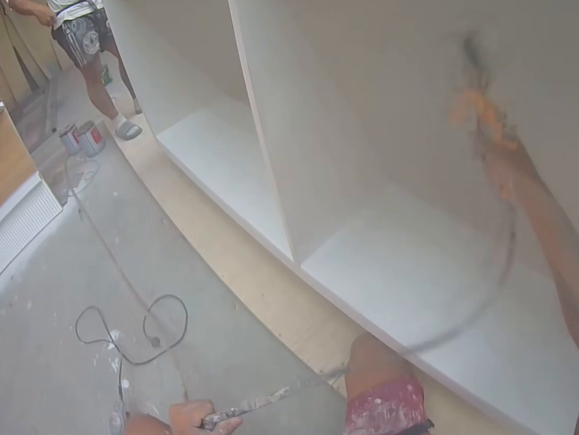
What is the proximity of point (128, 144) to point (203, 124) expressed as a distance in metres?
0.962

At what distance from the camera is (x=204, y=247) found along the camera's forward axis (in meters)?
1.129

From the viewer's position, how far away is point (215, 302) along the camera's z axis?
1.032 metres

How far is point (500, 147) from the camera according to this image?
36.1 cm

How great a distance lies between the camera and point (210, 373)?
35.15 inches

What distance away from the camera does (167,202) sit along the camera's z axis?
4.354 feet

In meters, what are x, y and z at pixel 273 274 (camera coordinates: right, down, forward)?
(-0.052, 0.174, 0.985)

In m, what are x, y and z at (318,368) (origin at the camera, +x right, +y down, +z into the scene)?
(0.066, 0.410, 0.808)

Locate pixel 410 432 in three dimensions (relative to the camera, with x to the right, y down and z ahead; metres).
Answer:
(0.218, 0.426, 0.495)

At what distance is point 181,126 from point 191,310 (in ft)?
2.195

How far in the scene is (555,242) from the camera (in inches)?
12.32

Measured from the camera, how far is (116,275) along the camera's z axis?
1.231 m

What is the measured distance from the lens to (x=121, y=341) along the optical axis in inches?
40.73

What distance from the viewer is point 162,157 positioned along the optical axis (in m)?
1.520

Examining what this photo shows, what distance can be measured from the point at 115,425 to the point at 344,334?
2.519ft
